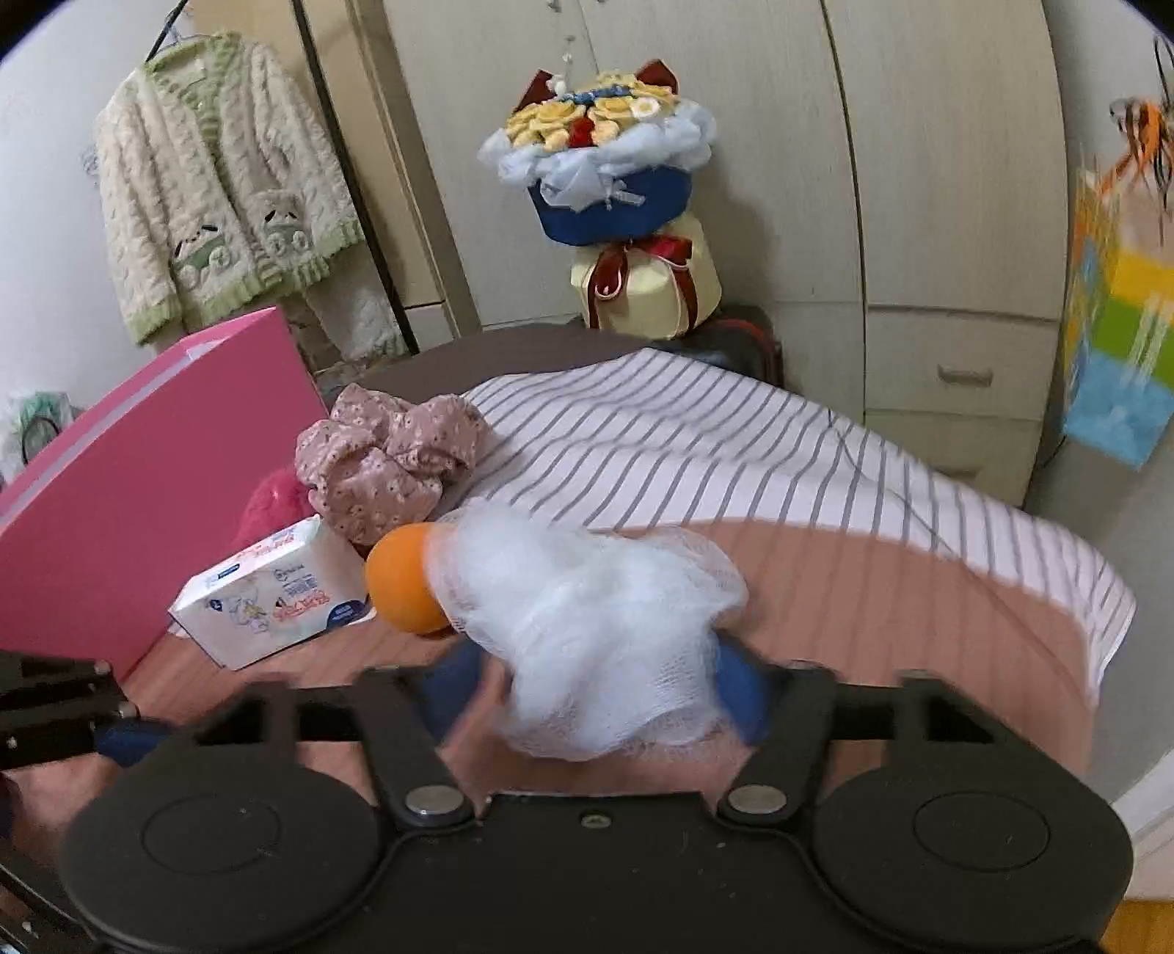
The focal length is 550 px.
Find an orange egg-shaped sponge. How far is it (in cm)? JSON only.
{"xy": [397, 581], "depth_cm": 18.1}
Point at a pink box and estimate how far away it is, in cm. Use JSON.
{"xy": [136, 498], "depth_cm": 21.3}
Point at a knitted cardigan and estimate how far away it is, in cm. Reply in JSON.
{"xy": [226, 200], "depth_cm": 75.4}
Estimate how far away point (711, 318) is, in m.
0.708
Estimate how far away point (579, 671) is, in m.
0.122
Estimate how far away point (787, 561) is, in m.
0.189
